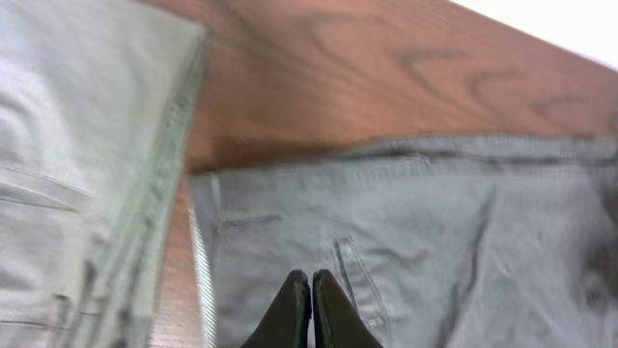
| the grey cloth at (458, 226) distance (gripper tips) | 270mm |
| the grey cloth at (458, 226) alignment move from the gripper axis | 149mm to the right, 116mm down |
